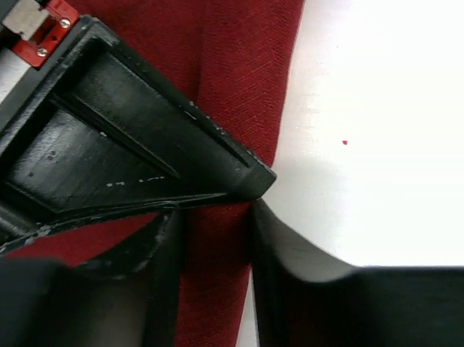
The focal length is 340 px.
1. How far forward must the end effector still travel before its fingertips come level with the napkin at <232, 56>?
1.2 inches
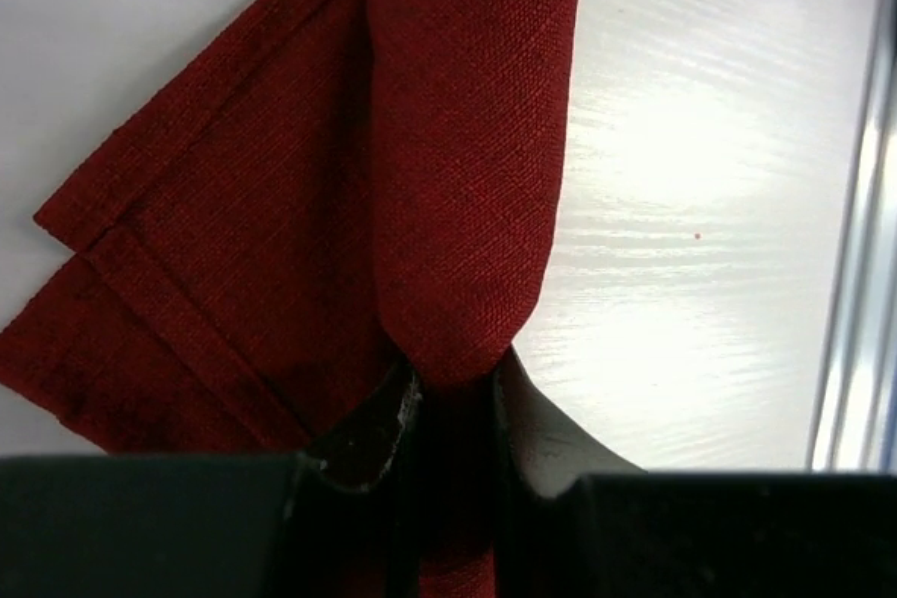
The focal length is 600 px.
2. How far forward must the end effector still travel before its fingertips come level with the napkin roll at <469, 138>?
0.6 inches
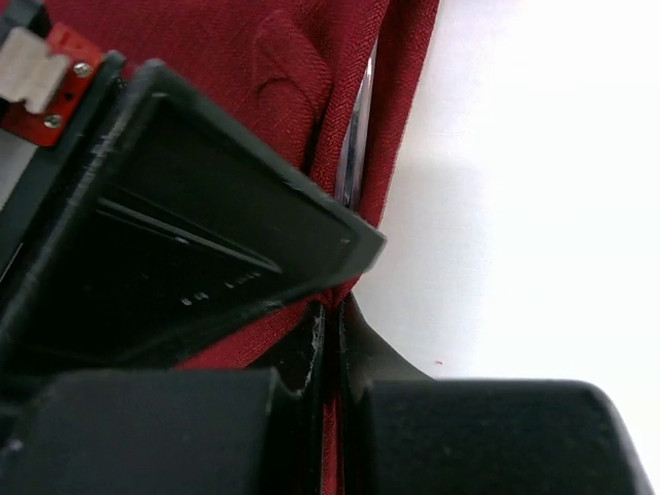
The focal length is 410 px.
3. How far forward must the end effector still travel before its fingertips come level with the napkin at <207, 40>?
2.8 inches
